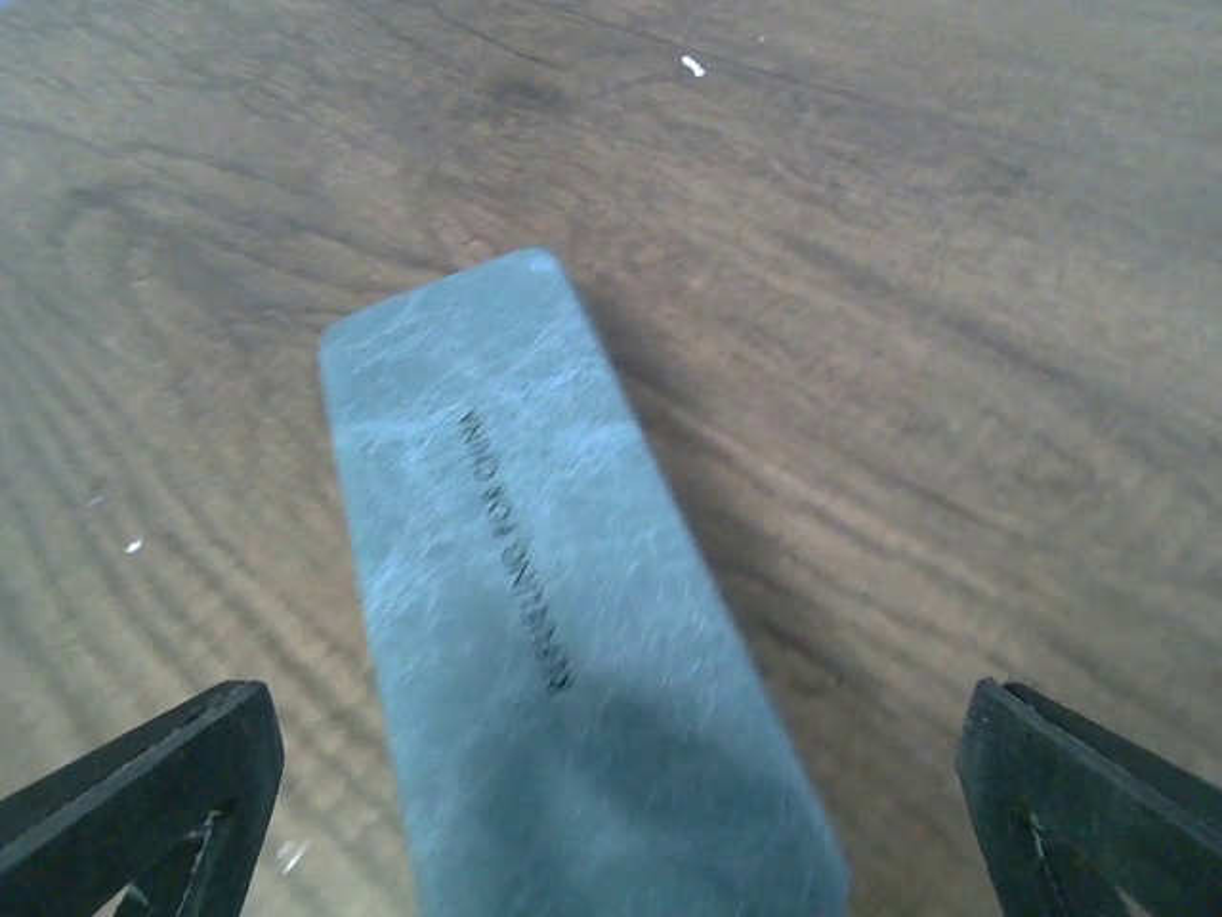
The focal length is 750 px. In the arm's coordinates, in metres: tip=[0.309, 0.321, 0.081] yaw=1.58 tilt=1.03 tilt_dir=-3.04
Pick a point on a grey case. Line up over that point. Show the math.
Grey case: at (596, 763)
Spot straight below the gripper: (649, 775)
Gap right in the image ≈ -0.008 m
Gap up in the image ≈ 0.002 m
Image right, in the arm's axes = (cos(yaw), sin(yaw)) = (cos(1.58), sin(1.58)) = (-0.009, 1.000)
Image up, in the arm's axes = (-sin(yaw), cos(yaw)) = (-1.000, -0.009)
Move = gap right × image right + gap up × image up = -0.008 × (-0.009, 1.000) + 0.002 × (-1.000, -0.009) = (-0.002, -0.008) m
Goal = tip + move = (0.309, 0.321) + (-0.002, -0.008) = (0.307, 0.313) m
Distance to move = √((-0.002)² + (-0.008)²) = 0.008 m
Lined up to begin with (within 0.02 m)? 0.008 < 0.02, so yes
